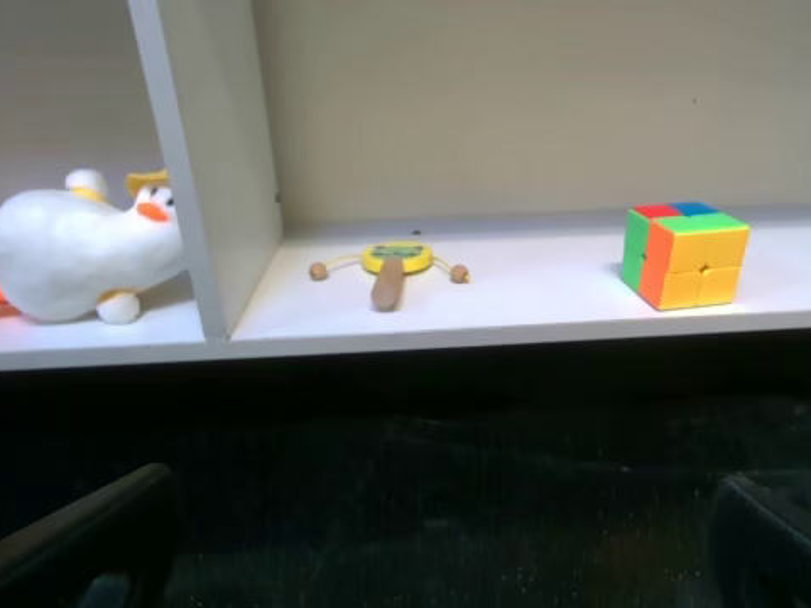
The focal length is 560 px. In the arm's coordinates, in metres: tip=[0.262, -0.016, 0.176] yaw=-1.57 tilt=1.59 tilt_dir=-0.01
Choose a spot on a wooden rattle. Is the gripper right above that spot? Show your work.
Wooden rattle: pixel (389, 272)
Spot straight below the gripper: below the image
Gap right in the image ~ -0.044 m
Gap up in the image ~ 0.262 m
Image right, in the arm's axes = (cos(yaw), sin(yaw)) = (cos(-1.57), sin(-1.57)) = (0.001, -1.000)
Image up, in the arm's axes = (-sin(yaw), cos(yaw)) = (1.000, 0.001)
Move = gap right * image right + gap up * image up = -0.044 * (0.001, -1.000) + 0.262 * (1.000, 0.001) = (0.262, 0.044) m
Target = tip + move = (0.262, -0.016) + (0.262, 0.044) = (0.524, 0.028) m
Distance to move = sqrt(0.262**2 + 0.044**2) = 0.266 m
Lined up (within 0.02 m)? 0.266 >= 0.02, so no
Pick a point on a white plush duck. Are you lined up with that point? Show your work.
White plush duck: pixel (85, 252)
Spot straight below the gripper: below the image
Gap right in the image ~ -0.203 m
Gap up in the image ~ 0.208 m
Image right, in the arm's axes = (cos(yaw), sin(yaw)) = (cos(-1.57), sin(-1.57)) = (0.001, -1.000)
Image up, in the arm's axes = (-sin(yaw), cos(yaw)) = (1.000, 0.001)
Move = gap right * image right + gap up * image up = -0.203 * (0.001, -1.000) + 0.208 * (1.000, 0.001) = (0.208, 0.203) m
Target = tip + move = (0.262, -0.016) + (0.208, 0.203) = (0.470, 0.187) m
Distance to move = sqrt(0.208**2 + 0.203**2) = 0.291 m
Lined up (within 0.02 m)? 0.291 >= 0.02, so no
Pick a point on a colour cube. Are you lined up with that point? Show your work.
Colour cube: pixel (685, 254)
Spot straight below the gripper: below the image
Gap right in the image ~ 0.129 m
Gap up in the image ~ 0.218 m
Image right, in the arm's axes = (cos(yaw), sin(yaw)) = (cos(-1.57), sin(-1.57)) = (0.001, -1.000)
Image up, in the arm's axes = (-sin(yaw), cos(yaw)) = (1.000, 0.001)
Move = gap right * image right + gap up * image up = 0.129 * (0.001, -1.000) + 0.218 * (1.000, 0.001) = (0.218, -0.129) m
Target = tip + move = (0.262, -0.016) + (0.218, -0.129) = (0.480, -0.145) m
Distance to move = sqrt(0.218**2 + (-0.129)**2) = 0.253 m
Lined up (within 0.02 m)? 0.253 >= 0.02, so no
